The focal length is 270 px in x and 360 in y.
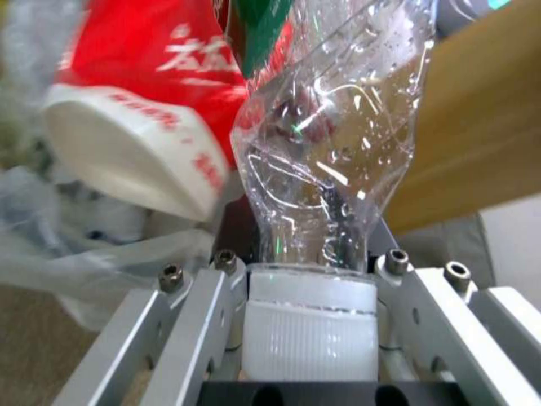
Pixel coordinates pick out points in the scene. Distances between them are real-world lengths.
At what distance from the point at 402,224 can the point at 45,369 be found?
846 mm

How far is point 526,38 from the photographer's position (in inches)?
17.69

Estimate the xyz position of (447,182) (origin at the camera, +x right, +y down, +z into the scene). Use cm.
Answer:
(44.7, -3.6, 68.3)

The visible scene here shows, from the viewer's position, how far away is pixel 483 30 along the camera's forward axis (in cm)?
45.1

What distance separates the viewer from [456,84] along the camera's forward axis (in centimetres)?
51.6

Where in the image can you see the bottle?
(315, 164)

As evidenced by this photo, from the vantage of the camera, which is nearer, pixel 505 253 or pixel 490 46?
pixel 490 46

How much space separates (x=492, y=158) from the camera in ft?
2.02

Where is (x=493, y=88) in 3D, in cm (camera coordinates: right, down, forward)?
(42.3, -16.0, 51.2)

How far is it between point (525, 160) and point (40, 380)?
94.9 cm

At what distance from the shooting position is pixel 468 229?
834 mm

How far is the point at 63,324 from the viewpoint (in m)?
0.41

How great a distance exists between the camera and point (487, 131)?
1.875 feet

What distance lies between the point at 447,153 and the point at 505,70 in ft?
0.54

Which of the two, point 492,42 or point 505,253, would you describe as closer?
point 492,42

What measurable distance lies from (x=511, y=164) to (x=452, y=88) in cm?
24.2

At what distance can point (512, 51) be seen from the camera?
1.521ft
